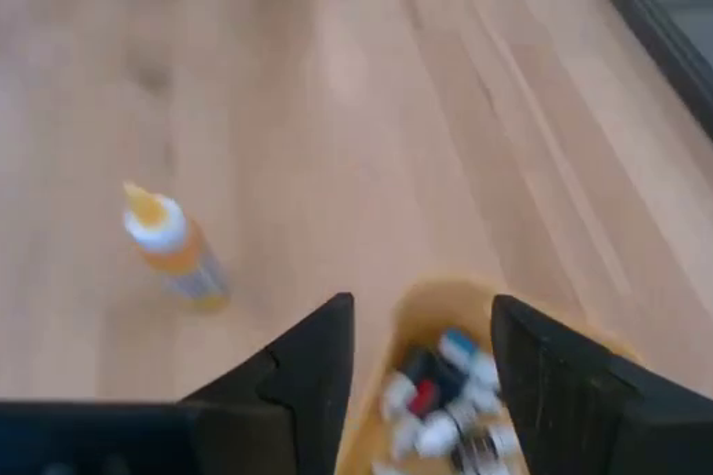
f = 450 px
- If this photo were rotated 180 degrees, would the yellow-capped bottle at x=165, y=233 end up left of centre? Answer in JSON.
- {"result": "no"}
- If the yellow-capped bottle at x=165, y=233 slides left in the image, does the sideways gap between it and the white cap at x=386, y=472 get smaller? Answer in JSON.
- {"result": "no"}
